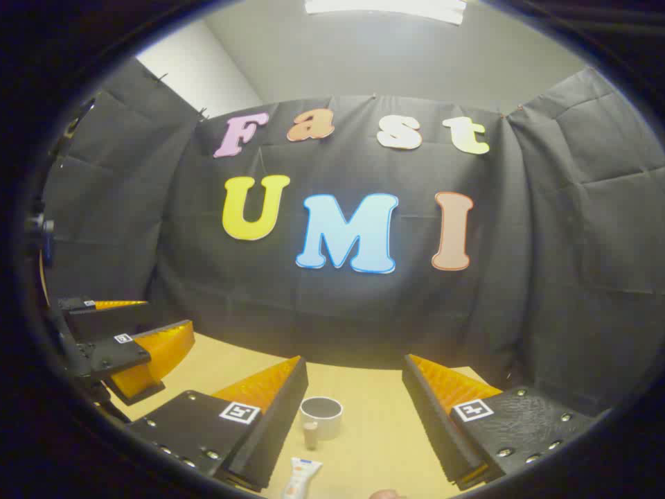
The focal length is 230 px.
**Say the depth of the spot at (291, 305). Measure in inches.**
about 29.2 in

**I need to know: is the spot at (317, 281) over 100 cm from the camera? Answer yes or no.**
no

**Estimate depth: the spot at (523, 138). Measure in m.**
about 0.571 m

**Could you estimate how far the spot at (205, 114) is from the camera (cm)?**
about 105.3 cm

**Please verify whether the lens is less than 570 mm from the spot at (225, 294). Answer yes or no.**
no

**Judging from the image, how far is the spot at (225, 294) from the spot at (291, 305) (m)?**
about 0.300 m

